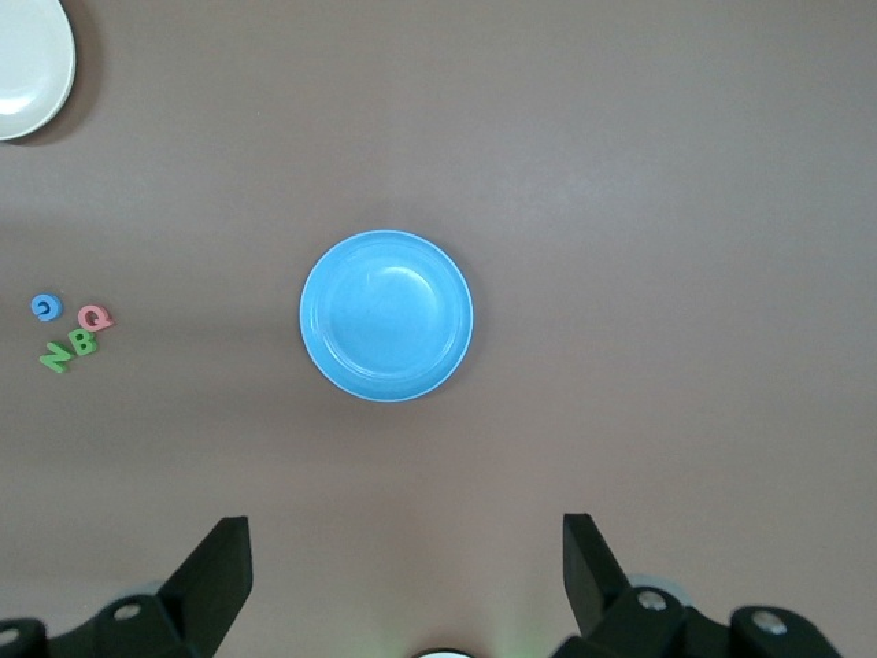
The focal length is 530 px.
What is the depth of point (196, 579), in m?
0.116
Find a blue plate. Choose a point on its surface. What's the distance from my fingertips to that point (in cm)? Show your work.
Where the fingertips would meet: pixel (406, 524), depth ≈ 16.4 cm
Blue plate: pixel (388, 318), depth ≈ 62.3 cm
Forward = object depth - fingertip depth = 62.3 - 16.4 = 45.9 cm
Right of the fingertips ≈ -5.2 cm
Down from the fingertips ≈ -7.4 cm
Distance = sqrt(forward^2 + right^2 + down^2) = sqrt(45.9^2 + (-5.2)^2 + (-7.4)^2) = 46.8 cm
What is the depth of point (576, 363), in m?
0.629
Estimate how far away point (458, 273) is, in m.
0.593
